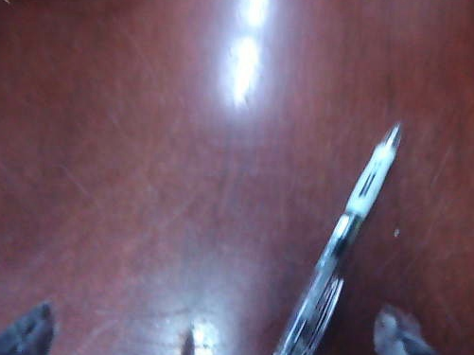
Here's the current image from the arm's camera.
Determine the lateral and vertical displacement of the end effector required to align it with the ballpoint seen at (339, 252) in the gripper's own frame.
It's 48 millimetres right and 62 millimetres down.
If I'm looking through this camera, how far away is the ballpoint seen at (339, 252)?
207 millimetres or so.
